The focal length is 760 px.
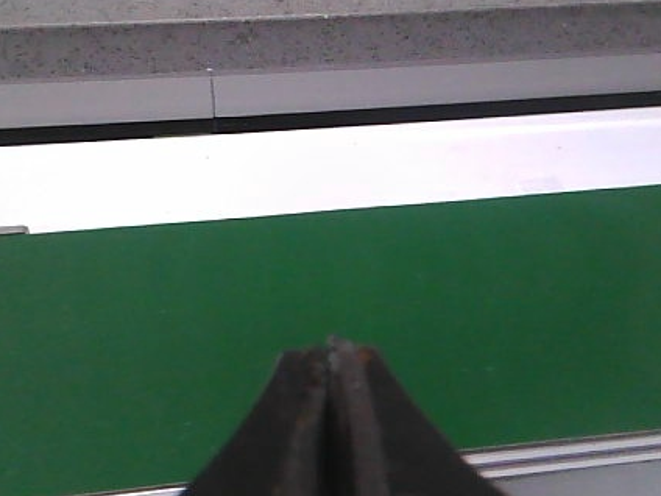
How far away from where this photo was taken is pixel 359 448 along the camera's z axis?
89mm

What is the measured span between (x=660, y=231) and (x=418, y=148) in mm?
209

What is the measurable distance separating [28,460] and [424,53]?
39.9cm

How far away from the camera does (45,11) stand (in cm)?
51.1

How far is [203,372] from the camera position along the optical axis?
0.34 m

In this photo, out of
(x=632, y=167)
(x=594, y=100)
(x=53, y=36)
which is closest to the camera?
(x=53, y=36)

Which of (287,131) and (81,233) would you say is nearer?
(81,233)

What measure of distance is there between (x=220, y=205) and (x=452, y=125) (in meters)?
0.20

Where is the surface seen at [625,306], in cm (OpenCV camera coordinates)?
(14.3, 2.8, 37.5)

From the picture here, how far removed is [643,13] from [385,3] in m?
0.20

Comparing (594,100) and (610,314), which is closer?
(610,314)

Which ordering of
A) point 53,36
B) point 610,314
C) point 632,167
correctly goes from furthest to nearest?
point 632,167, point 53,36, point 610,314

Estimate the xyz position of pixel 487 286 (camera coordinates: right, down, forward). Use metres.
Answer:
(0.077, 0.019, 0.380)

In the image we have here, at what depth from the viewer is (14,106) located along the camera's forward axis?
0.54 m

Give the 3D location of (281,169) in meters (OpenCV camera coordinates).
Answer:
(-0.036, -0.057, 0.552)

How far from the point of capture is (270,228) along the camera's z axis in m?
0.41

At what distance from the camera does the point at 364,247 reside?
398 mm

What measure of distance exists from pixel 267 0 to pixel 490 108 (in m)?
0.20

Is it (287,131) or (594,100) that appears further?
(594,100)

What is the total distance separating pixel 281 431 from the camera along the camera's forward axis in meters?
0.09

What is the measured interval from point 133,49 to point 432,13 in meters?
0.21

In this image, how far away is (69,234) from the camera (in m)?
0.40

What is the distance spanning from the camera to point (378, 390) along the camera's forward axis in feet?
0.33
